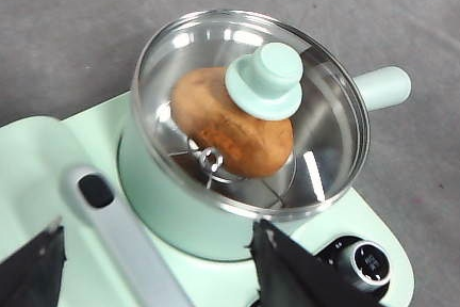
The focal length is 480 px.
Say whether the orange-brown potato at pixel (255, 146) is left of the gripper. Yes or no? no
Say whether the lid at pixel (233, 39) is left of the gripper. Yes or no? no
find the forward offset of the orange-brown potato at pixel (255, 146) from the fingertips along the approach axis approximately 17.4cm
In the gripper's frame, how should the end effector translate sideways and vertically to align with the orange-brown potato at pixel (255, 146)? right 5.9cm, down 5.1cm
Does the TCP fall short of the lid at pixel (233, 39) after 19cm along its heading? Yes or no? yes
